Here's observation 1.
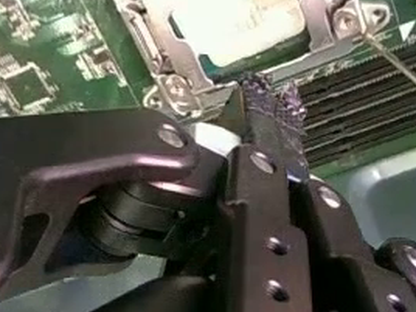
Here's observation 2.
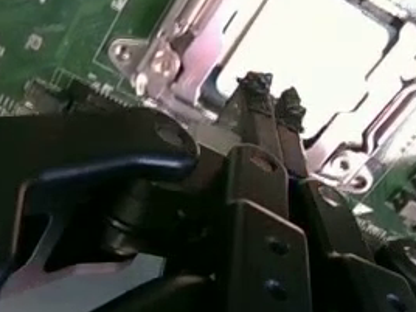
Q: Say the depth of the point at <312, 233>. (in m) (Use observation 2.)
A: 0.110
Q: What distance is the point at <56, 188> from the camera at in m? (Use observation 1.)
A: 0.091
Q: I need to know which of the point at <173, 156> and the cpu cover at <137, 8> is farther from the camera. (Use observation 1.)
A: cpu cover at <137, 8>
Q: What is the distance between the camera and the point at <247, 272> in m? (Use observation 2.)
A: 0.083
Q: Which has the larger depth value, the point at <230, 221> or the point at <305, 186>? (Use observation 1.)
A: point at <305, 186>
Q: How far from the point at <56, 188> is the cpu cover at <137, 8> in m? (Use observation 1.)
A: 0.150
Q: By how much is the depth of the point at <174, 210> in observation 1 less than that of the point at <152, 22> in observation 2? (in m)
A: 0.080
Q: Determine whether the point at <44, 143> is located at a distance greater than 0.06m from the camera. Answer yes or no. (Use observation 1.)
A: Yes.
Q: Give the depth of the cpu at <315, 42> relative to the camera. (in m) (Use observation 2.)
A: 0.184
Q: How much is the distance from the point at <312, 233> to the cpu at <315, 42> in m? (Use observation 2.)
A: 0.089
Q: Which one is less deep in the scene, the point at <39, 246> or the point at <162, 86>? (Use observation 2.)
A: point at <39, 246>
